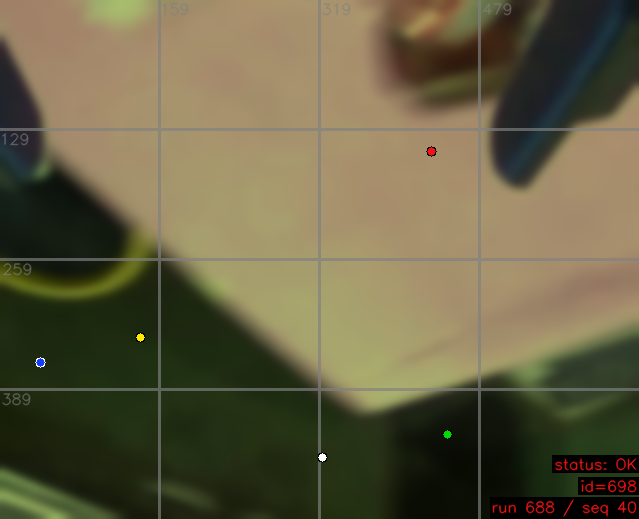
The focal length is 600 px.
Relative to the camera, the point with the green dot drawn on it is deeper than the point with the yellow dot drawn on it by 48.7cm.
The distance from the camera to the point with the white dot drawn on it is 109.6cm.
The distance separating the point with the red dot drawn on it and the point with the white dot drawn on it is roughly 85.1cm.
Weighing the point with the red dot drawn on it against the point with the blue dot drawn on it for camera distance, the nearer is the point with the red dot drawn on it.
